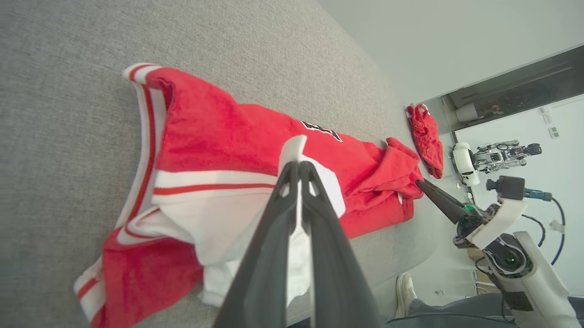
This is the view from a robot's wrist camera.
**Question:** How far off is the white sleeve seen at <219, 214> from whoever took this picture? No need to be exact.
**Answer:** ~12 cm

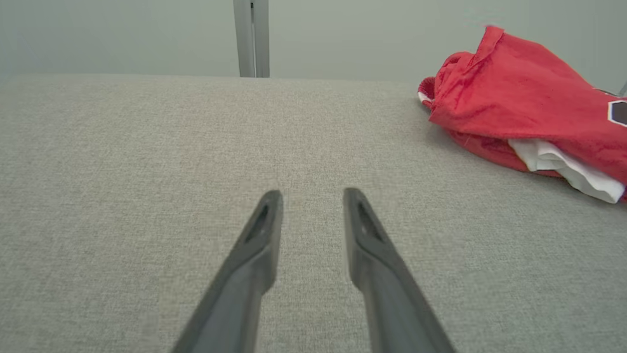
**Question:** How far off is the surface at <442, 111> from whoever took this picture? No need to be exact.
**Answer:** ~29 cm

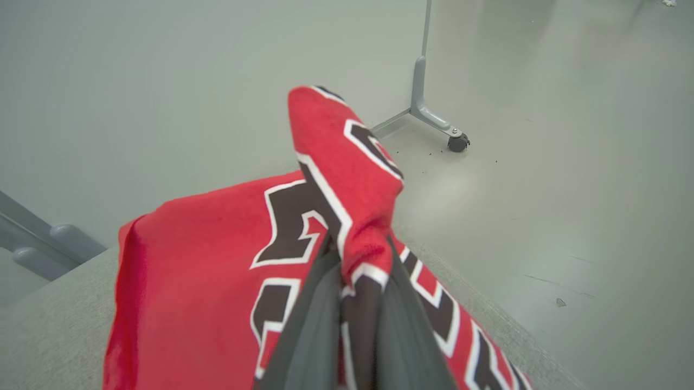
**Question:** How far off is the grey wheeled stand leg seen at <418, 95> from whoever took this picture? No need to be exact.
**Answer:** ~89 cm

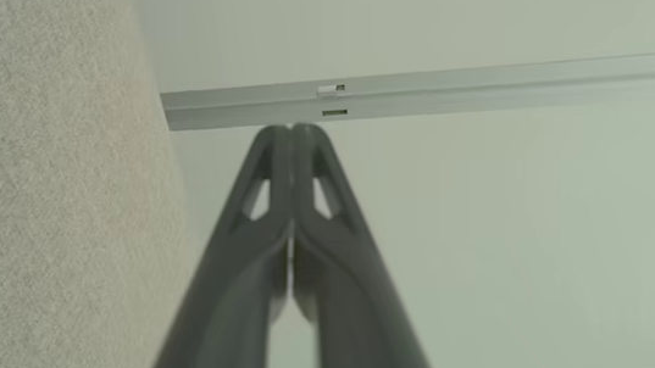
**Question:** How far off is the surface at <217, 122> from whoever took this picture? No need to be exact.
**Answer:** ~84 cm

